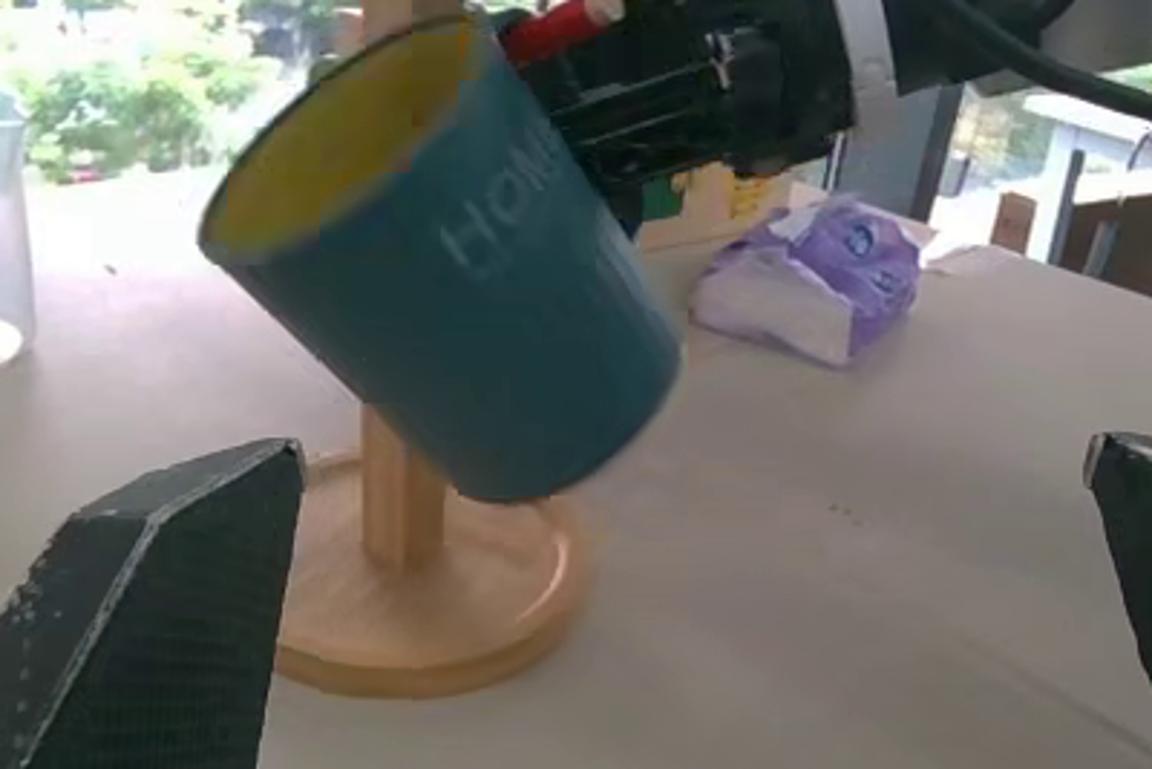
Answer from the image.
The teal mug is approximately 2.8 inches in width.
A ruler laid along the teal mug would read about 4.2 inches.
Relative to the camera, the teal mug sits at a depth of 8.6 inches.
